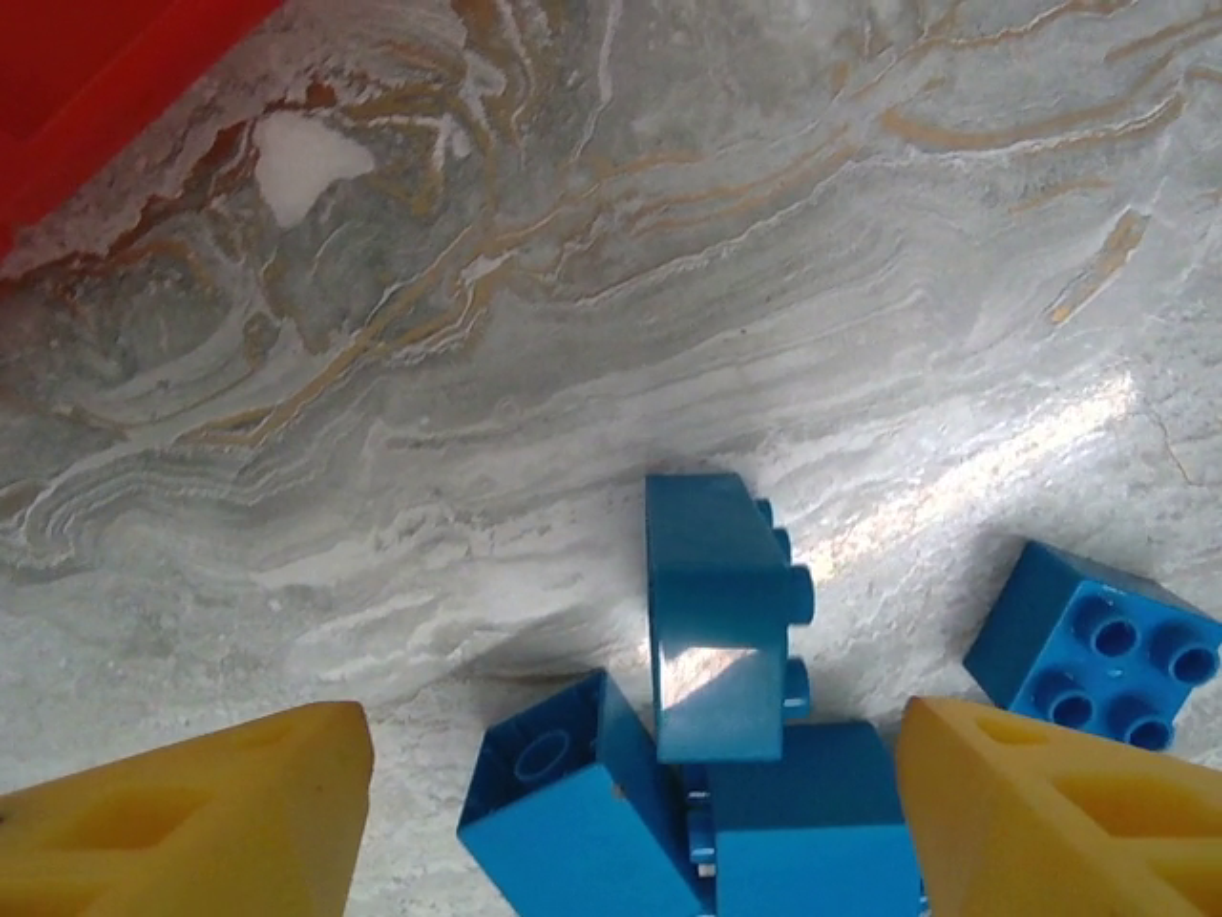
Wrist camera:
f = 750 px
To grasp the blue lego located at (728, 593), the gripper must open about 24 mm.
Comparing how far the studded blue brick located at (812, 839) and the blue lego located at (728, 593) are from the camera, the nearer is the blue lego.
